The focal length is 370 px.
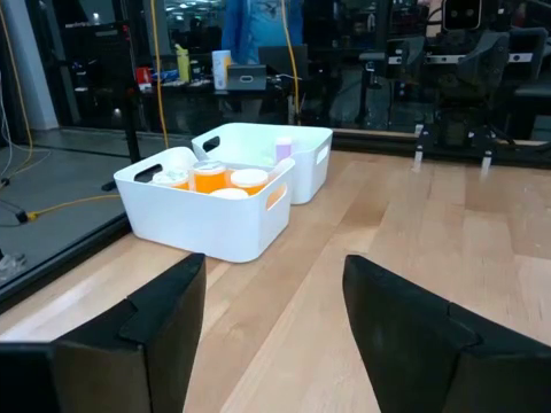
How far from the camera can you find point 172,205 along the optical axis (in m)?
0.405

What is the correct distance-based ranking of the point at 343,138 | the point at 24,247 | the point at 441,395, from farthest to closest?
1. the point at 24,247
2. the point at 343,138
3. the point at 441,395

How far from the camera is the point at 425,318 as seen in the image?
69 millimetres

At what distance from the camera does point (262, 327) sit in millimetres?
318

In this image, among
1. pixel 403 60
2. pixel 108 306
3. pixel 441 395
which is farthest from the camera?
pixel 403 60

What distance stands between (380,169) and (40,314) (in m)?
0.556

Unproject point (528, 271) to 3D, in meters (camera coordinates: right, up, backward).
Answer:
(0.252, -0.065, -0.391)

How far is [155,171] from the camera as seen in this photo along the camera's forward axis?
0.505 meters

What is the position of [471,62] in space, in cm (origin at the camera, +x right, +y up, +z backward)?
(24.9, 18.5, -49.8)

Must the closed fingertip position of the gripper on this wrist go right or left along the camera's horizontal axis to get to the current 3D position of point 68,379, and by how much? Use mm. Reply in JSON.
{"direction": "left", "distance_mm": 22}

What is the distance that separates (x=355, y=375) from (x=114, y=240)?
325 millimetres

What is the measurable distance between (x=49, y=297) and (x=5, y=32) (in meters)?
4.770

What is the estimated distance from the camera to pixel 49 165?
357.5 centimetres

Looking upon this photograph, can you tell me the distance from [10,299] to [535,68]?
654mm

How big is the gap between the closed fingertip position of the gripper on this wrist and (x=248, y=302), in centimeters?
25.0

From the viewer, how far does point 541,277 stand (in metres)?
0.381

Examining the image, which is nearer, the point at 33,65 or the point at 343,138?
the point at 343,138

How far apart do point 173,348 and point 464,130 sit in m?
0.709

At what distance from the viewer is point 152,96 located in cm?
248.1

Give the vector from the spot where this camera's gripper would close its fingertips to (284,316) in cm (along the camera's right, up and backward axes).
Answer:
(0.6, -7.8, -22.2)

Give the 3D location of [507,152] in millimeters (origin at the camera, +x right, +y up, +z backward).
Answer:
(397, 93, -671)

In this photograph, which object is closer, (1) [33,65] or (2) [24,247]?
(2) [24,247]

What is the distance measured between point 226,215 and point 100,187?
2960 mm

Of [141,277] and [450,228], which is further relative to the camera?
[450,228]

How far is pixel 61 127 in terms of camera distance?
462.4cm

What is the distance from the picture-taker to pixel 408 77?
1.779ft

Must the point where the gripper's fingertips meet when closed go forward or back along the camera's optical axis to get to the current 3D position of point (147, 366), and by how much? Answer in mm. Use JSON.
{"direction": "back", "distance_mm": 52}
